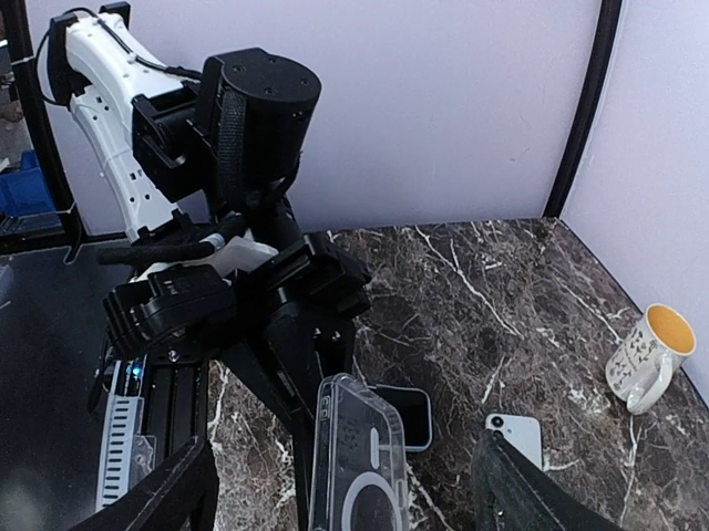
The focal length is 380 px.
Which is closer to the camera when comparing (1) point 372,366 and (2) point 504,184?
(1) point 372,366

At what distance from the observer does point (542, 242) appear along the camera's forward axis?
673 mm

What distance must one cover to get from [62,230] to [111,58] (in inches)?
20.88

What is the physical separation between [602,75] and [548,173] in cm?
25.4

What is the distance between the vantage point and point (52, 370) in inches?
15.77

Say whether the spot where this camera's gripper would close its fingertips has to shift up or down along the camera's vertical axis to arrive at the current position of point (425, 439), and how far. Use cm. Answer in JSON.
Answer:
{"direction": "down", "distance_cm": 13.3}

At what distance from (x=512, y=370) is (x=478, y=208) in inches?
16.40

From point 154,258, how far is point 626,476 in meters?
0.524

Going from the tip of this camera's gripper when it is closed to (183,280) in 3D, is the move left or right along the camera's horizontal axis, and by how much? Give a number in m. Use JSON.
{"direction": "left", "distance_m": 0.061}

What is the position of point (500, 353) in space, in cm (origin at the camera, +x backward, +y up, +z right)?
(-47.2, -11.7, 21.0)

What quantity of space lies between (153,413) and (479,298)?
1.558 ft

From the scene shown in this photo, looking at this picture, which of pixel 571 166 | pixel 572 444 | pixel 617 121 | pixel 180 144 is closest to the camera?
pixel 180 144

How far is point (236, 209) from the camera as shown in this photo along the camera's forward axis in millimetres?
210

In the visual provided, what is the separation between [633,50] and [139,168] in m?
0.829

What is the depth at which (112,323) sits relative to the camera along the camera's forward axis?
12.0 centimetres

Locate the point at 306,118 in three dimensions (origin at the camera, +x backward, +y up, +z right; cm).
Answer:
(-19.2, 7.9, -2.0)

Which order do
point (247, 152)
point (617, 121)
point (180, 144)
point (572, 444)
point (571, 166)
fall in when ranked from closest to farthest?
point (247, 152) < point (180, 144) < point (572, 444) < point (617, 121) < point (571, 166)

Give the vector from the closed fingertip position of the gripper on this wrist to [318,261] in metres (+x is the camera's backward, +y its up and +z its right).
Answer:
(-0.095, 0.054, -0.013)

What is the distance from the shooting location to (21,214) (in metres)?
0.656

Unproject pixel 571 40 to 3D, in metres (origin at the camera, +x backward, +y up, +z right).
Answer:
(-0.547, 0.434, 0.435)

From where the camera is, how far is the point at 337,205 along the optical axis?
697 millimetres

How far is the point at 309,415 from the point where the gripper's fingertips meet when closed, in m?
0.088

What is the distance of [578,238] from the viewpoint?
731 millimetres

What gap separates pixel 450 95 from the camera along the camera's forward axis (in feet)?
1.963

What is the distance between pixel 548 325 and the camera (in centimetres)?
50.9

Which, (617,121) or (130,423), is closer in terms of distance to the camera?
(130,423)
